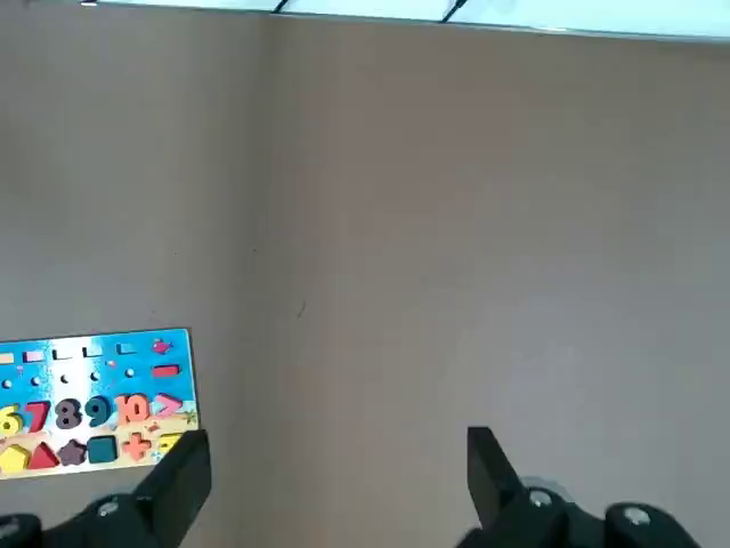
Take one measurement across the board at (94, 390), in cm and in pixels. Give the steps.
Real size ≈ 17.7 cm
Edges: (90, 336), (101, 469)
Size in the image = √((101 − 90)² + (469 − 336)²) = 133 px
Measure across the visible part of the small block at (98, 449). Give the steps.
Real size ≈ 3.8 cm
Edges: (87, 449), (116, 449)
Size in the image = 116 − 87 = 29 px
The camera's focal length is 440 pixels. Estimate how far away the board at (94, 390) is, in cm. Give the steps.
Distance from the camera = focal length × real size / size in the image = 440 × 17.7 / 133 = 58.6 cm
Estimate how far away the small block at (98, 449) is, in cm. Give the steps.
Distance from the camera = focal length × real size / size in the image = 440 × 3.8 / 29 = 57.7 cm
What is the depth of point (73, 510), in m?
0.580
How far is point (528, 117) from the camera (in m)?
0.588
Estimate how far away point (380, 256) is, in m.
0.587
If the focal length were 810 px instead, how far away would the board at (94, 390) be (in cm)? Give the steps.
Distance from the camera = focal length × real size / size in the image = 810 × 17.7 / 133 = 107.8 cm
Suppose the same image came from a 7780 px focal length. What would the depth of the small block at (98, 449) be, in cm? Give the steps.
Distance from the camera = focal length × real size / size in the image = 7780 × 3.8 / 29 = 1019.4 cm
